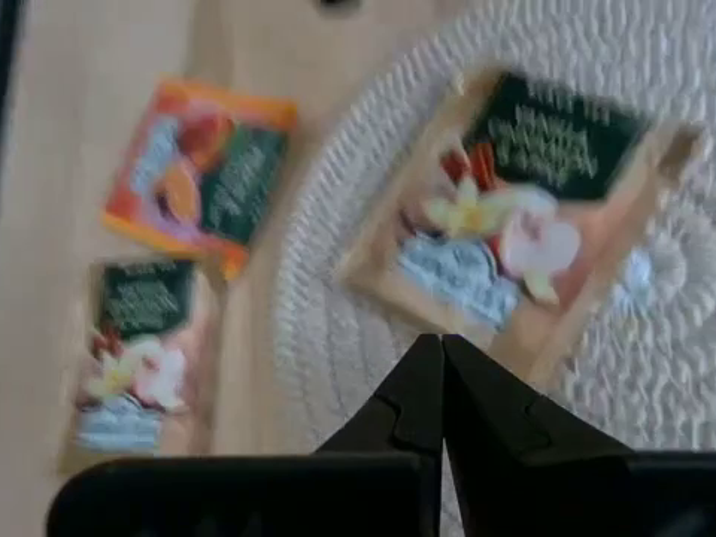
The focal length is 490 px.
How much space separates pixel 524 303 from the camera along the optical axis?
0.381ft

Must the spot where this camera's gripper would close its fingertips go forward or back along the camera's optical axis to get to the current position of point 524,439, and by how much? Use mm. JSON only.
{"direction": "back", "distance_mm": 49}

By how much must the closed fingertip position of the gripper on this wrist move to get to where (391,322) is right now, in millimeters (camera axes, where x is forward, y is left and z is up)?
(25, 11, 3)

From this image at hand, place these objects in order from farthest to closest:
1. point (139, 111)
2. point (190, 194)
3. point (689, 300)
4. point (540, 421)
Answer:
point (139, 111)
point (190, 194)
point (689, 300)
point (540, 421)

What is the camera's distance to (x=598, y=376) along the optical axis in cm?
10.8

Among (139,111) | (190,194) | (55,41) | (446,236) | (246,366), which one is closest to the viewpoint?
(446,236)

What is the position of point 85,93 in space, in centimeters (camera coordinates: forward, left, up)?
(23.4, 12.6, 8.1)

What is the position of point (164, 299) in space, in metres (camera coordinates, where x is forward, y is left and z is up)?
(0.174, 0.067, -0.011)

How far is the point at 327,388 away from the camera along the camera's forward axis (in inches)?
5.40

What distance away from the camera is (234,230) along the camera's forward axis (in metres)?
0.170

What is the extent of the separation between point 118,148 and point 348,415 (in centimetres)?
15.6

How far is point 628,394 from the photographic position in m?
0.105

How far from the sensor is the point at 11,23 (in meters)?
0.279

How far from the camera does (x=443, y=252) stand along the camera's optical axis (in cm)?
12.8

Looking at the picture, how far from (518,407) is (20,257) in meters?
0.228

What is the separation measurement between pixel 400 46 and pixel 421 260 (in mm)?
82

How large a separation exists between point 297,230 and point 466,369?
89mm

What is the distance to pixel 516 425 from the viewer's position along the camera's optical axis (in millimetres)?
62

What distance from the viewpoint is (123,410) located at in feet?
0.552

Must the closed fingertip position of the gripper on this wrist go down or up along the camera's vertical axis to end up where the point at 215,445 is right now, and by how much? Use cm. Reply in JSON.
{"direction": "down", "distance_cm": 3.6}

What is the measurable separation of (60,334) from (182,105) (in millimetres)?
101

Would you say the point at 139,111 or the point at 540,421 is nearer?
the point at 540,421

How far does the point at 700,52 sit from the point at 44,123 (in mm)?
268

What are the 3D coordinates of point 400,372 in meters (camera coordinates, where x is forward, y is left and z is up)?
(0.083, -0.007, -0.018)

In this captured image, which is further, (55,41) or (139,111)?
(55,41)

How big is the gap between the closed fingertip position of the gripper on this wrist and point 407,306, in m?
0.025
